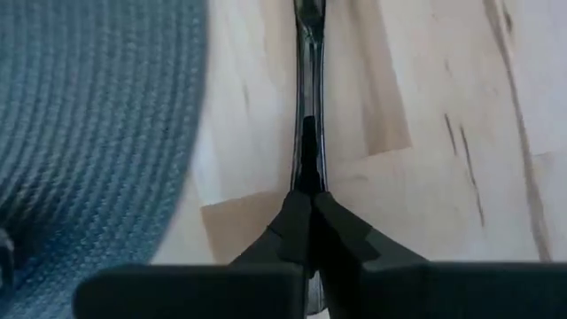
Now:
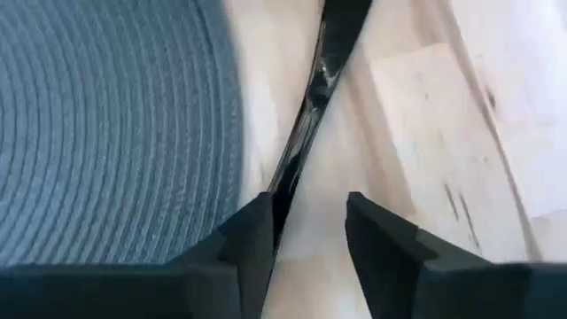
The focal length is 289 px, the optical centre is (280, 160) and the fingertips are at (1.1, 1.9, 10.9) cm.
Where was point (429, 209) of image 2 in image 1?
[426, 142]
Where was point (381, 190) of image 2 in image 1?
[376, 121]
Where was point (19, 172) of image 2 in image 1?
out of view
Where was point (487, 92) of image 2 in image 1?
[504, 12]
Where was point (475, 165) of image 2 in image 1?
[480, 94]
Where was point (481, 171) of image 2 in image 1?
[486, 100]
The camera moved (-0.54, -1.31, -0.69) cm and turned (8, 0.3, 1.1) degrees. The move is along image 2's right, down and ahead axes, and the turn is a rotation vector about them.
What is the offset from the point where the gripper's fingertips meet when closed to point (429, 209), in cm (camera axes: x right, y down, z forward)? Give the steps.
Match in image 1: (426, 142)
Lens distortion: small
Corrected for the turn = (426, 142) rotated by (-8, -0.3, -1.1) degrees = (424, 180)
Disparity in y = 180 - 209 = -29 px
Pixels from centre = 180 - 160 = 20 px
Depth = (focal length × move down - pixels from centre × move ahead) / disparity = (289 × (-1.31) - 20 × (-0.69)) / (-29) = (-378.59 - (-13.8)) / (-29) = -364.79 / (-29) = 12.6 cm
Right of the camera = (x - centre x) × depth / focal length = (429 - 280) × 12.6 / 289 = 6.5 cm
Down from the camera = (y - centre y) × depth / focal length = (209 - 160) × 12.6 / 289 = 2.1 cm
Offset = (right, down, depth) - fingertips = (6.5, 2.1, 12.6) - (1.1, 1.9, 10.9) = (5.4, 0.2, 1.7) cm
Between the fingers? no
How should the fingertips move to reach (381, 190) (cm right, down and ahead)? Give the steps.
Match in image 1: (376, 121)
Lens distortion: small
Corrected for the turn = (376, 121) rotated by (-8, -0.3, -1.1) degrees = (373, 160)
Disparity in y = 160 - 190 = -30 px
Pixels from centre = 160 - 160 = 0 px
Depth = (focal length × move down - pixels from centre × move ahead) / disparity = (289 × (-1.31) - 0 × (-0.69)) / (-30) = (-378.59 - 0) / (-30) = -378.59 / (-30) = 12.6 cm
Right of the camera = (x - centre x) × depth / focal length = (381 - 280) × 12.6 / 289 = 4.4 cm
Down from the camera = (y - centre y) × depth / focal length = (190 - 160) × 12.6 / 289 = 1.3 cm
Offset = (right, down, depth) - fingertips = (4.4, 1.3, 12.6) - (1.1, 1.9, 10.9) = (3.3, -0.6, 1.7) cm
Between the fingers? no
